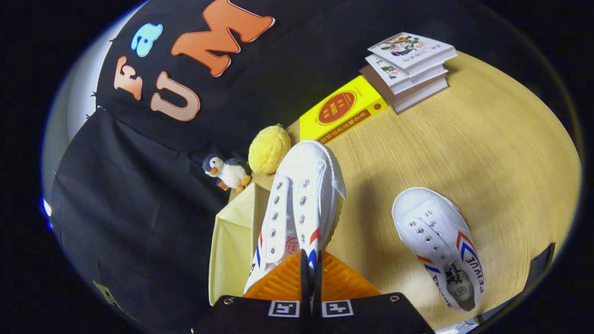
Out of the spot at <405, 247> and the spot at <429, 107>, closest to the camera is the spot at <405, 247>.
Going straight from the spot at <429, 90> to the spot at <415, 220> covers 33.1 centimetres.
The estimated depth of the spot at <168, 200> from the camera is 99.6 centimetres.
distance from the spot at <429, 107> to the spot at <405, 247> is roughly 32.8 centimetres
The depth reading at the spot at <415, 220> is 20.7 centimetres.
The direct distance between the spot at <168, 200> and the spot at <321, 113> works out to 111.1 centimetres.
